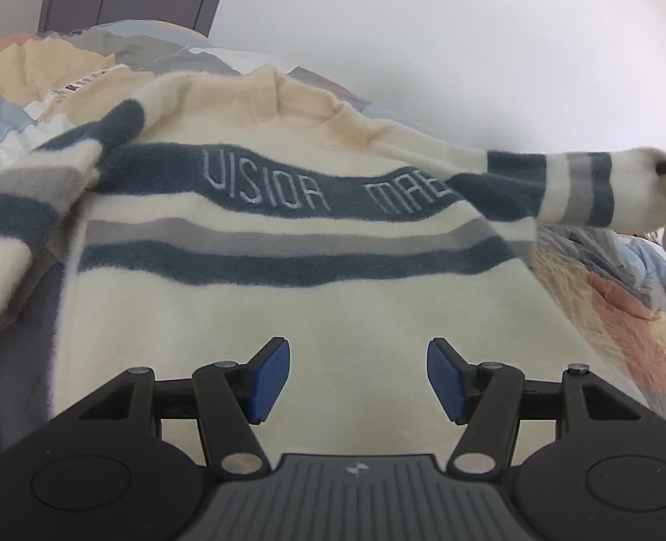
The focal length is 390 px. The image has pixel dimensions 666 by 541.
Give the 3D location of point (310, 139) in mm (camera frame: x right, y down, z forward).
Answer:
(-30, -168, 495)

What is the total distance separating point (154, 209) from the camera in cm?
28.1

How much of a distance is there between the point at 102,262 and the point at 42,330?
0.199 feet

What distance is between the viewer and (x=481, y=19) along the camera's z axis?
1.040 m

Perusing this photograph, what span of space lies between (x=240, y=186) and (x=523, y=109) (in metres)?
1.209

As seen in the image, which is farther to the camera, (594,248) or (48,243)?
(594,248)

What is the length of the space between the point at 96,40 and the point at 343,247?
69.3 centimetres

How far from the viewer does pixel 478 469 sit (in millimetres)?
59

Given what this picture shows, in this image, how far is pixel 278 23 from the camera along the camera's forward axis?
117.5cm

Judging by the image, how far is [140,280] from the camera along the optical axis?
0.230 metres

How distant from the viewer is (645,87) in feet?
3.306

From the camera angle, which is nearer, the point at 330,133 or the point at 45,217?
the point at 45,217

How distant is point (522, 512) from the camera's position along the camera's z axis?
0.047 meters

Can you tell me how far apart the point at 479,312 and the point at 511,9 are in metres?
1.211

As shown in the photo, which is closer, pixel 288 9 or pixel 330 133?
pixel 330 133

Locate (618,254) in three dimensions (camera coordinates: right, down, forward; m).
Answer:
(0.608, -0.028, 0.697)

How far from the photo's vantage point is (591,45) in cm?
98.6

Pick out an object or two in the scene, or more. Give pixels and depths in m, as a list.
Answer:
- patchwork quilt (649, 304): 0.578 m
- plain white wall (465, 30): 1.075 m
- cream sleeve cuff (634, 177): 0.387 m
- sweater (307, 304): 0.280 m
